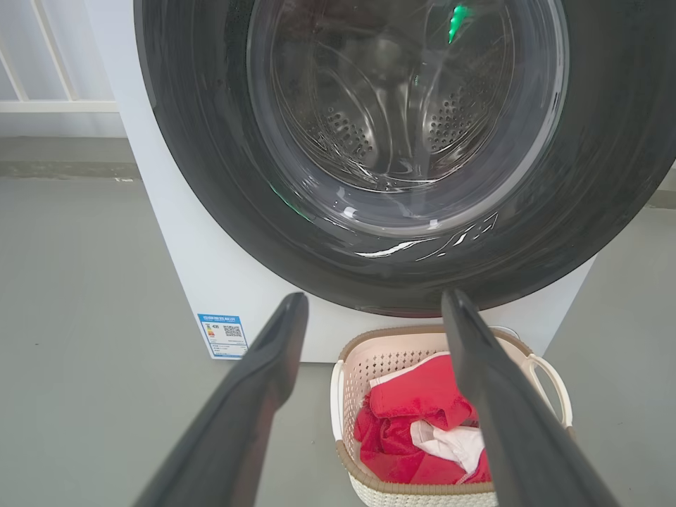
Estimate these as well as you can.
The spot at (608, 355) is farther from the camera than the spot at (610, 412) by 9 cm.
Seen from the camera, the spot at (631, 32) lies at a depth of 25 cm.
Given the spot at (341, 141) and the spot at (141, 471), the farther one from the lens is the spot at (141, 471).
